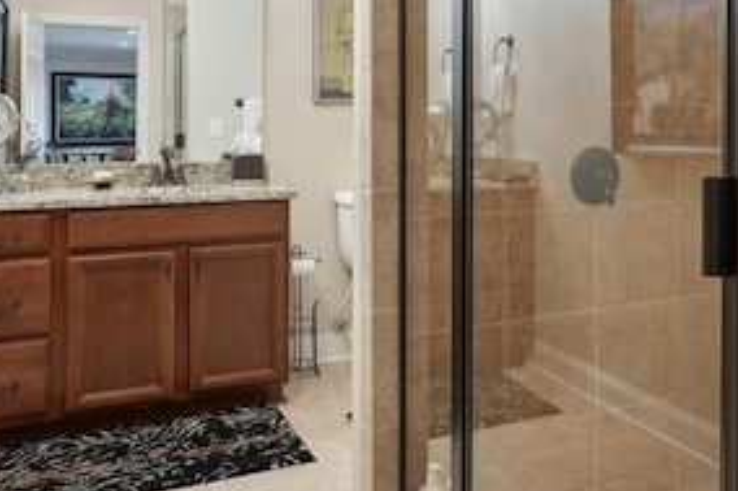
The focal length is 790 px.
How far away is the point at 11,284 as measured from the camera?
303cm

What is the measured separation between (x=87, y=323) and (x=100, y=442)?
1.39 feet

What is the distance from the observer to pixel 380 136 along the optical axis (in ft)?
6.63

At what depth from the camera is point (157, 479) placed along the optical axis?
2.79 m

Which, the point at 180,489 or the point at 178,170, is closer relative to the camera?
the point at 180,489

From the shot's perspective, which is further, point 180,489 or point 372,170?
point 180,489

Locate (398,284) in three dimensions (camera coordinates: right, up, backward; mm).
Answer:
(87, -92, -2077)

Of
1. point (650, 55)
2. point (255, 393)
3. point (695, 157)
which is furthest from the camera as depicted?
point (255, 393)

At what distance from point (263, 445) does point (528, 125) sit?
1.74 meters

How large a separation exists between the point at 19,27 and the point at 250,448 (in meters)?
2.04

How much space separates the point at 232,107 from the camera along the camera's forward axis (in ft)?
12.3

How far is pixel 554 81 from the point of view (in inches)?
67.6

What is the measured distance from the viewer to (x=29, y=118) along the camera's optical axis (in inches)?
141

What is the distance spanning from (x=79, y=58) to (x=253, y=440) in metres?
1.84

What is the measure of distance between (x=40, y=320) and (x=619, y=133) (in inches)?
90.6

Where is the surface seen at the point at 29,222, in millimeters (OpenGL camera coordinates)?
(-1188, 108, -3033)

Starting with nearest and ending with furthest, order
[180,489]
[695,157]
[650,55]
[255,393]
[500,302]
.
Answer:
1. [695,157]
2. [650,55]
3. [500,302]
4. [180,489]
5. [255,393]

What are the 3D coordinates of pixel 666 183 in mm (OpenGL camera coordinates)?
(545, 113, -1374)

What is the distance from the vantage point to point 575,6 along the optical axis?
166 cm

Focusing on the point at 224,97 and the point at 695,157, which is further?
the point at 224,97

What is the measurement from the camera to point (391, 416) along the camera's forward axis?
2.12 m

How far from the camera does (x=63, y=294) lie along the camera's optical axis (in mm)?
3094

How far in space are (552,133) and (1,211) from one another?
2.11 m
